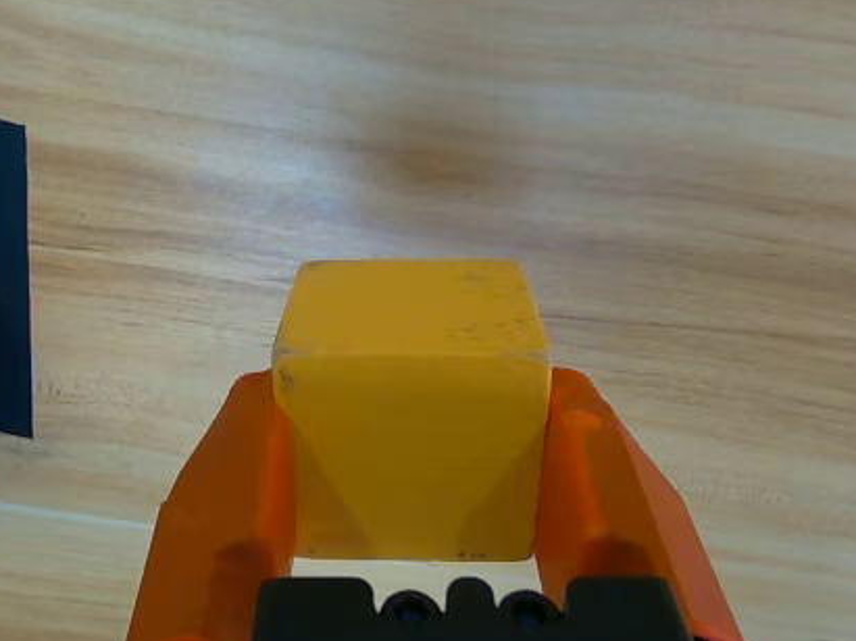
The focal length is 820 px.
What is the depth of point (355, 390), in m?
0.123
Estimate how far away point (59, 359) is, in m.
0.257
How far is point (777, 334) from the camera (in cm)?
24.3
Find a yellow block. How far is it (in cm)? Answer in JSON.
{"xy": [411, 363], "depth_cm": 12.1}
